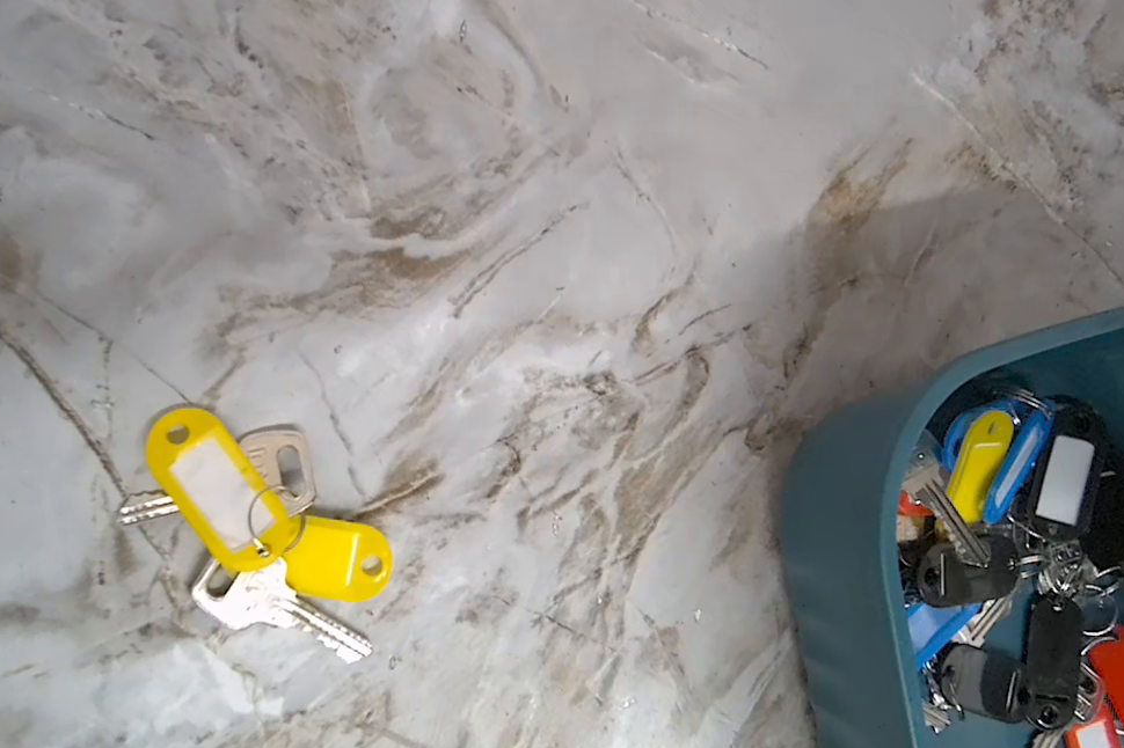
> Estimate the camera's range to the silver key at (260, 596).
22.4 centimetres
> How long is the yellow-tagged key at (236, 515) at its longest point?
4.9 centimetres
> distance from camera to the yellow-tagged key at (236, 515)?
21.3 centimetres
